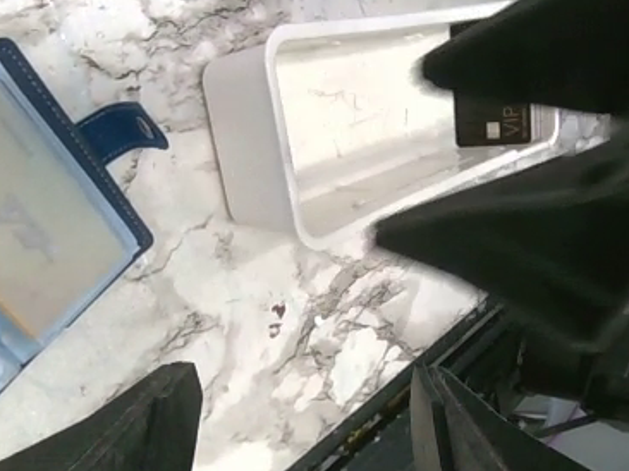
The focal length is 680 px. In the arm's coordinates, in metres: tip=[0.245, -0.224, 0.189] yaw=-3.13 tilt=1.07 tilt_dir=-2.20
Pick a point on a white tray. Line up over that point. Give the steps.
White tray: pixel (334, 140)
Where the gripper would land: (4, 317)
Offset right in the image ~ 0.192 m
Offset up in the image ~ 0.087 m
Image right, in the arm's axes = (cos(yaw), sin(yaw)) = (cos(-3.13), sin(-3.13)) = (-1.000, -0.012)
Image up, in the arm's axes = (-sin(yaw), cos(yaw)) = (0.012, -1.000)
Move = offset right * image right + offset up * image up = 0.192 * (-1.000, -0.012) + 0.087 * (0.012, -1.000) = (-0.191, -0.089) m
New position = tip + move = (0.245, -0.224) + (-0.191, -0.089) = (0.054, -0.313) m
Length of the move = sqrt((-0.191)**2 + (-0.089)**2) = 0.211 m
Lined up before moving (within 0.02 m)? 0.211 >= 0.02, so no
